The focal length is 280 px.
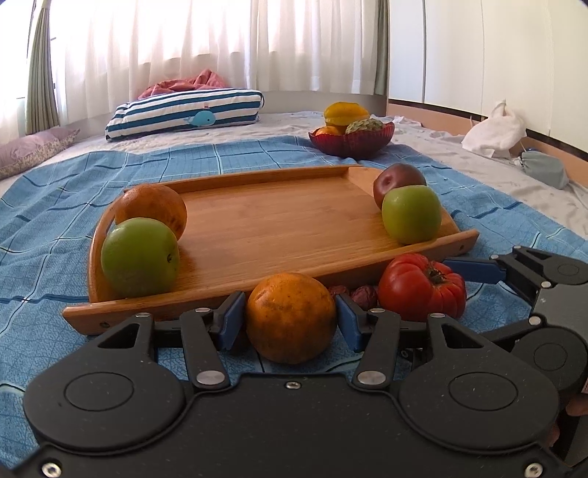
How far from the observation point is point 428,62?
3.780 ft

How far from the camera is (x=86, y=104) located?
122.4 centimetres

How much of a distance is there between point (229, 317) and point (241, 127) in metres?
1.051

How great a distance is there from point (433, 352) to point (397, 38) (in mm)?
1884

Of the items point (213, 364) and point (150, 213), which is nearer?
point (213, 364)

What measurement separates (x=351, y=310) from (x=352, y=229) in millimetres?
181

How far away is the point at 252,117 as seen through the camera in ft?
3.663

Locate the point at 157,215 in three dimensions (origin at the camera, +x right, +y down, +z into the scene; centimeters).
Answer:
(-11.0, -1.3, 20.3)

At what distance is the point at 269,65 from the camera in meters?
1.520

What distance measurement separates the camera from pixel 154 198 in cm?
20.5

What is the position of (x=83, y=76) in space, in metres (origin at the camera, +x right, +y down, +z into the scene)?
(-1.324, -0.979, 1.133)

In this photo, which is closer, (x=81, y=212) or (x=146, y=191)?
(x=146, y=191)

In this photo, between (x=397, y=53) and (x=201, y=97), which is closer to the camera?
(x=201, y=97)

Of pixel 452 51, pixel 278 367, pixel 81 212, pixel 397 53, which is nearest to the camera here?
pixel 278 367

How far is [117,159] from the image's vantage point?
0.535 meters

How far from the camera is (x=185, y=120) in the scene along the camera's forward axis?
103.8cm

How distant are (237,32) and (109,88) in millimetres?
867

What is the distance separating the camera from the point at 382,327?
0.293 ft

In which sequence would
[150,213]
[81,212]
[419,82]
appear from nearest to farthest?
1. [150,213]
2. [81,212]
3. [419,82]

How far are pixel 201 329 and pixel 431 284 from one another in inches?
5.66

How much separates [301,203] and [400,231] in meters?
0.142

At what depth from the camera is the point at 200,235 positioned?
10.59 inches

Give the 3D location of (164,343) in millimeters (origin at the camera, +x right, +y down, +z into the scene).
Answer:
(-48, 42, 89)
